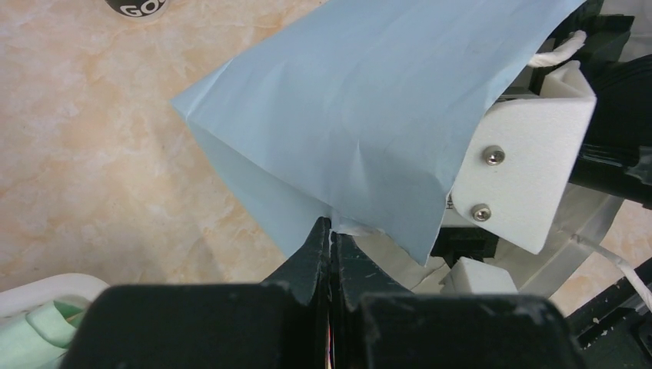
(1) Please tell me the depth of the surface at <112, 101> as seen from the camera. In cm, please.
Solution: 34.9
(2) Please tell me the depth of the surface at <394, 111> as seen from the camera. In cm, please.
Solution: 10.3
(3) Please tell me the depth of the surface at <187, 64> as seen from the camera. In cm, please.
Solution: 36.8
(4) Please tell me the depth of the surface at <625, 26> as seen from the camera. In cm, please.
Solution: 15.0
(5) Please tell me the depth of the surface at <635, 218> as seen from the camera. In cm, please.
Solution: 40.1
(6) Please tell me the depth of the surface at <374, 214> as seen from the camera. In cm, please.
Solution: 11.1
